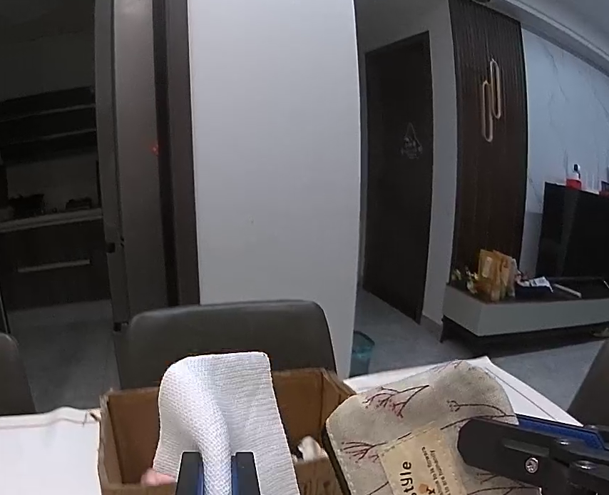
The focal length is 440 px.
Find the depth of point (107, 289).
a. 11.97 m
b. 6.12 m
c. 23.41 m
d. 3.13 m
d
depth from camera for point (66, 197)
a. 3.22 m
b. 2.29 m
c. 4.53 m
a
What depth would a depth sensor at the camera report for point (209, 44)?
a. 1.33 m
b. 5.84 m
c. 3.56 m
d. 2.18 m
a
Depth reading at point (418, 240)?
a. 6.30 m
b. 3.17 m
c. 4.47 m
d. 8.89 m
b
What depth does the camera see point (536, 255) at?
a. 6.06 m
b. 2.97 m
b
